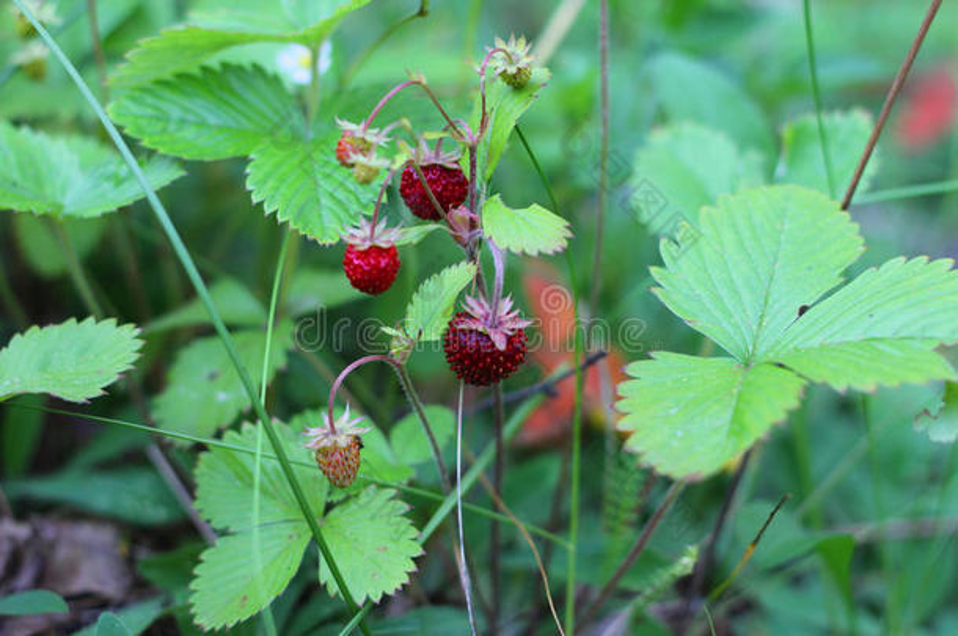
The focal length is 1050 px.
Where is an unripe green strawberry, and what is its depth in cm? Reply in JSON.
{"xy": [336, 448], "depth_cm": 16.0}
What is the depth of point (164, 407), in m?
0.210
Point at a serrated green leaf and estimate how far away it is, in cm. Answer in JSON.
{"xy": [756, 264], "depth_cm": 17.9}
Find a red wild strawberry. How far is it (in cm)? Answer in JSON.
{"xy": [486, 343], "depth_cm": 15.6}
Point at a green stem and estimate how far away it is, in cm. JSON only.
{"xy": [424, 424], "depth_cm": 16.9}
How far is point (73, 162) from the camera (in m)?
0.207
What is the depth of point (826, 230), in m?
0.181
